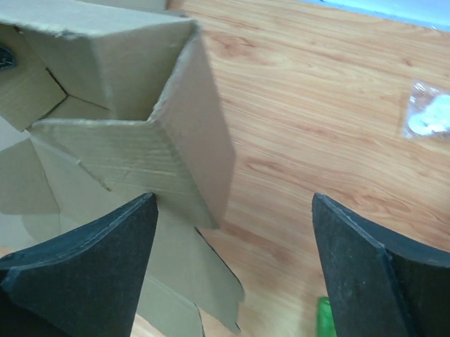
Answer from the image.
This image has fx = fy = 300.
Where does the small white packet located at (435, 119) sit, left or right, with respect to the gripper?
right

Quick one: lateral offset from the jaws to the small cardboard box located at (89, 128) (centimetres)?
About 5.5 cm to the left, I think.

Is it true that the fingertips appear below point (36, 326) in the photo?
No.

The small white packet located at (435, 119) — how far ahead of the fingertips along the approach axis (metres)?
Around 0.215 m to go.

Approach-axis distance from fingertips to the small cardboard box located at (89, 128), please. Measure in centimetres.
Around 1.1 cm to go.

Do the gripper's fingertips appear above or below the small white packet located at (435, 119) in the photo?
In the photo, the gripper's fingertips are below the small white packet located at (435, 119).

